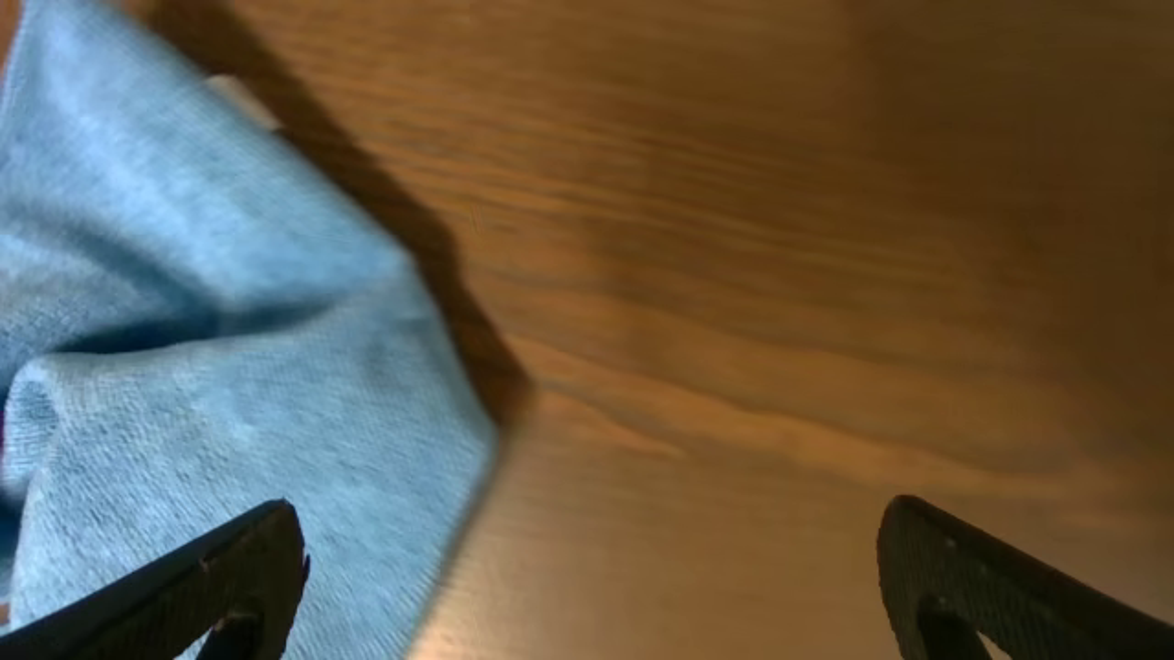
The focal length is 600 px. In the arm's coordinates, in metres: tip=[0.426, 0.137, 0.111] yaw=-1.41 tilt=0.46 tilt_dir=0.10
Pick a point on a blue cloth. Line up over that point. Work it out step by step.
Blue cloth: pixel (233, 376)
Spot straight below the gripper: (574, 433)
Error right in the picture ≈ -0.114 m
Error up in the picture ≈ 0.021 m
Picture right, in the arm's axes = (cos(yaw), sin(yaw)) = (cos(-1.41), sin(-1.41)) = (0.160, -0.987)
Picture up, in the arm's axes = (-sin(yaw), cos(yaw)) = (0.987, 0.160)
Move = error right × picture right + error up × picture up = -0.114 × (0.160, -0.987) + 0.021 × (0.987, 0.160) = (0.002, 0.116) m
Target = tip + move = (0.426, 0.137) + (0.002, 0.116) = (0.428, 0.253) m
Length of the move = √(0.002² + 0.116²) = 0.116 m
Lined up before the move (within 0.02 m)? 0.116 ≥ 0.02, so no
